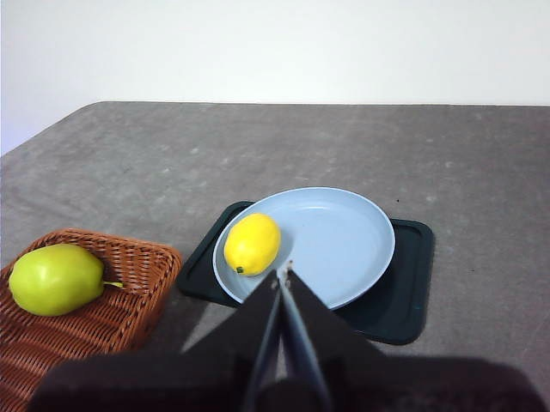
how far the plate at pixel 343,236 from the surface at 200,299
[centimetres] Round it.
Roughly 17 cm.
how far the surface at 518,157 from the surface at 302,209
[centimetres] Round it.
Roughly 31 cm.
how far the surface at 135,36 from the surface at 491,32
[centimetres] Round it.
Roughly 69 cm.
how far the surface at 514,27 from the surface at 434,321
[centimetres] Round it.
Roughly 48 cm.
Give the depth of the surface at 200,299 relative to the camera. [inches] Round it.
Roughly 17 in.
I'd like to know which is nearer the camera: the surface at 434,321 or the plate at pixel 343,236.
The surface at 434,321.
